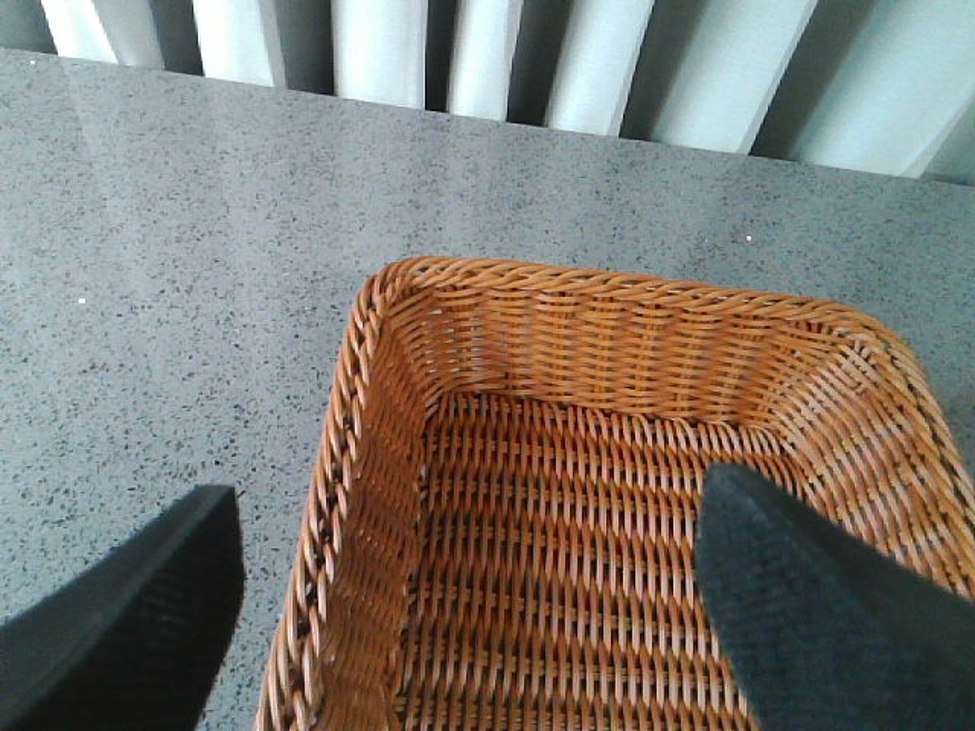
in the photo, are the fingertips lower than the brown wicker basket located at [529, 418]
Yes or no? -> Yes.
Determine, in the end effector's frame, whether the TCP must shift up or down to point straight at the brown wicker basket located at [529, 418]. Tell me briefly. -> Shift down.
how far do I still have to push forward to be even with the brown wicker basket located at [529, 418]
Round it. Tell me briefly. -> Something like 21 cm.
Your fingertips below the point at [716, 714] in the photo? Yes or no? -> No.
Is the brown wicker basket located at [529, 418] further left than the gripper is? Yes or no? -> No
